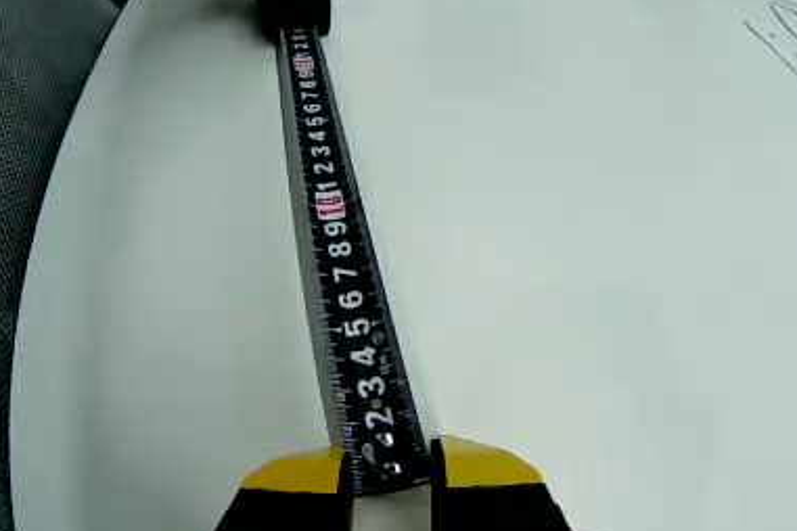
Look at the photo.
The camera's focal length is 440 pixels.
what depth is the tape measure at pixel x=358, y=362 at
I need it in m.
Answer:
0.135
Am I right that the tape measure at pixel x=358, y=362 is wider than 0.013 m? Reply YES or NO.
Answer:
YES
